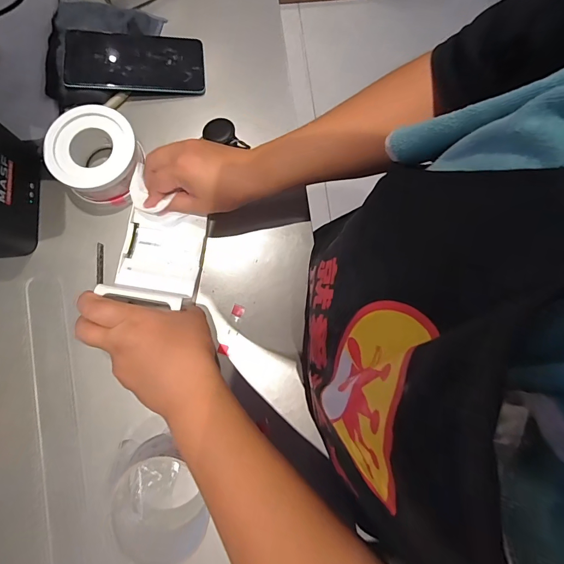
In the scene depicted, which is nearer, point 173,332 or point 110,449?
point 173,332

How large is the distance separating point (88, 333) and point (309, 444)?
23.8 centimetres

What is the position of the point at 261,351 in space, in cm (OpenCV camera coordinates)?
(-2.6, 6.9, 39.9)

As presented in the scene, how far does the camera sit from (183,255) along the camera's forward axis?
37.6cm

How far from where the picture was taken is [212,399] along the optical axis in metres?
0.255

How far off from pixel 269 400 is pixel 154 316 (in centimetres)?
16.7

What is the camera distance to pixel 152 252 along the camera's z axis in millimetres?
371

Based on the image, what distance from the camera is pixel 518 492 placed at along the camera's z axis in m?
0.145

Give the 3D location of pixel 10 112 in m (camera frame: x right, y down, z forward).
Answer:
(-0.318, -0.196, 0.363)

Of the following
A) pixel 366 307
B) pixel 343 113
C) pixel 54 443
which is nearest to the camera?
pixel 366 307

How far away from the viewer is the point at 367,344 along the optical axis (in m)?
0.254

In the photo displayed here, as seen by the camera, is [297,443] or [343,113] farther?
[297,443]

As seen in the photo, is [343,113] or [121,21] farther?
[121,21]

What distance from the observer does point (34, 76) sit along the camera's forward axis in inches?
14.42

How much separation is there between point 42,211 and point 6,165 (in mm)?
71

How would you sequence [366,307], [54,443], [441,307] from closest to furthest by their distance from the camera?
[441,307]
[366,307]
[54,443]

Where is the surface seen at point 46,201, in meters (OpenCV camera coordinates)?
(-0.269, -0.091, 0.373)

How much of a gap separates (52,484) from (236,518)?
23.5 cm

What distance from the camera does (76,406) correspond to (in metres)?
0.368

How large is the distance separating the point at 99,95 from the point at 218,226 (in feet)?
0.691

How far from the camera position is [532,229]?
0.159 m

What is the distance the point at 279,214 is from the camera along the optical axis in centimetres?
41.8

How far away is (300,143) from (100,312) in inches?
8.58
